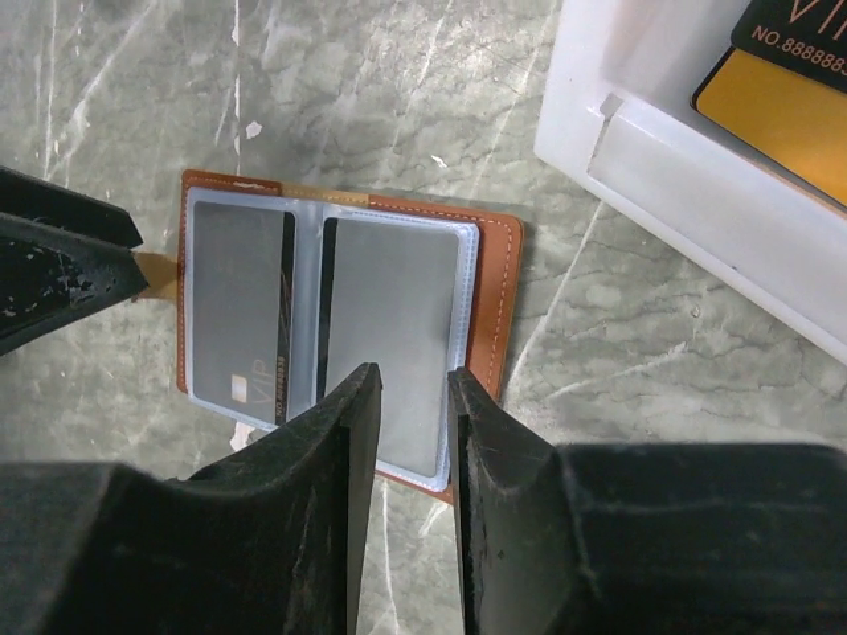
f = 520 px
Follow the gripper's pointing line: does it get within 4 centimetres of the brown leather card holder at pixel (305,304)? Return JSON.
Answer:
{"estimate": false}
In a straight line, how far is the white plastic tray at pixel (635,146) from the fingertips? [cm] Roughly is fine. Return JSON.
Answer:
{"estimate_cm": 8}
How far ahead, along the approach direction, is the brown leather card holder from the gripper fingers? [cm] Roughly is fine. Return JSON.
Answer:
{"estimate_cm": 4}
